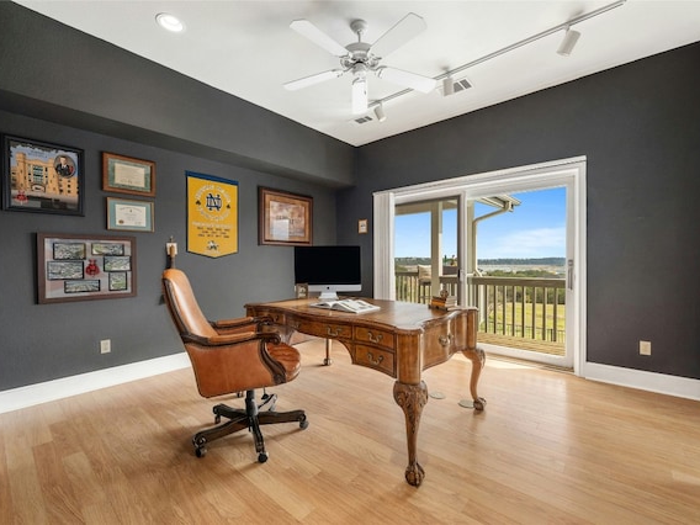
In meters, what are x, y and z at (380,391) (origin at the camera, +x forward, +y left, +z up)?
(2.83, -0.26, -1.09)

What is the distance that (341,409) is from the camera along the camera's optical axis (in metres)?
2.50

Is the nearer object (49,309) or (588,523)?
(588,523)

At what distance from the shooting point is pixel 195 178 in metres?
3.60

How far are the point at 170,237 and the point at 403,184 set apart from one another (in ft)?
9.22

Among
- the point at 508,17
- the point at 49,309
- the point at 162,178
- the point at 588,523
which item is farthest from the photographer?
the point at 162,178

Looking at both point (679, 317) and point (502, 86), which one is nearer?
point (679, 317)

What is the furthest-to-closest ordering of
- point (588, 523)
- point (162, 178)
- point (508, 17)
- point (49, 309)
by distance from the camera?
point (162, 178)
point (49, 309)
point (508, 17)
point (588, 523)

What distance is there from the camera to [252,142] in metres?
3.60

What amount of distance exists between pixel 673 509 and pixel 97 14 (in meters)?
4.29

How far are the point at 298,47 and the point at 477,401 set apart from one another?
3.02 metres

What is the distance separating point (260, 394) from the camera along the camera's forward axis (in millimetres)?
2826

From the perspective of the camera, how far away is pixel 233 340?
1.91 metres

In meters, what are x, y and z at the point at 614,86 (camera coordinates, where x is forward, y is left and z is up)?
(2.89, -2.34, 1.55)

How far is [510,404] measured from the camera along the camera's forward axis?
2511mm

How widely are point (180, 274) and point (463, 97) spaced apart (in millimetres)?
3160

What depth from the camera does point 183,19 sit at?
233 centimetres

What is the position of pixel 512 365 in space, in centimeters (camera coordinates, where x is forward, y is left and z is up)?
(345, -170, -108)

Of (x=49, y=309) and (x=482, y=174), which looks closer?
(x=49, y=309)

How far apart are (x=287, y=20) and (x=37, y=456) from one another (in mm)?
3135

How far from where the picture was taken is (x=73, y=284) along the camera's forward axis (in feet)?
9.39

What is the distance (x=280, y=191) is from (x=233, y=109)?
1.18 metres

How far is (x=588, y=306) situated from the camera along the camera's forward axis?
3.04 metres
